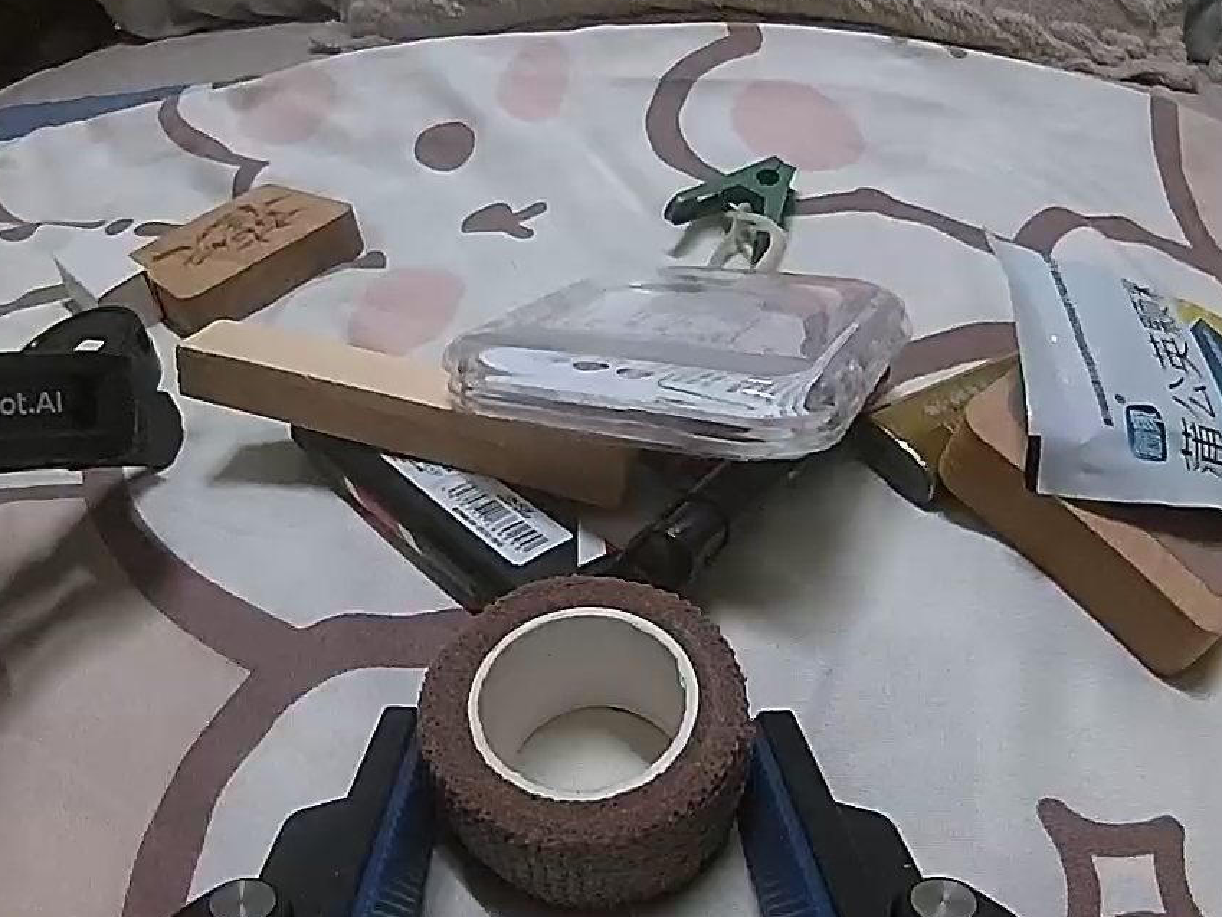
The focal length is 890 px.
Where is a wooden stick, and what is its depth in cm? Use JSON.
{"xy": [396, 412], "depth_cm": 16.2}
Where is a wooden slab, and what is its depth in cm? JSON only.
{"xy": [1101, 540], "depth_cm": 13.0}
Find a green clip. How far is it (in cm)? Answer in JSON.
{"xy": [741, 193], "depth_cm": 24.3}
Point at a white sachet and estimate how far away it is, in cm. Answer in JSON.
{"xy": [1175, 396], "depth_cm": 13.9}
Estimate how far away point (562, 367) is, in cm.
15.1
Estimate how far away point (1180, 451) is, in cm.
13.2
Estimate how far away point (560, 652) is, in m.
0.115
